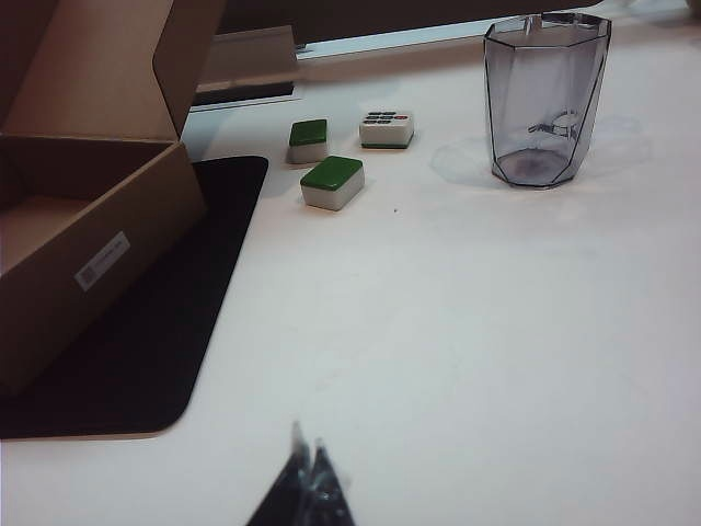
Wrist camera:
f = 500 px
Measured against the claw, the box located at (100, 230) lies left.
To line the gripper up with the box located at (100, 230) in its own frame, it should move 0.146 m left and 0.056 m down.
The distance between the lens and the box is 0.294 m.
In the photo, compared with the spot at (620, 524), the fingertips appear higher.
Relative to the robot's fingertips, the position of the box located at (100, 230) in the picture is higher.
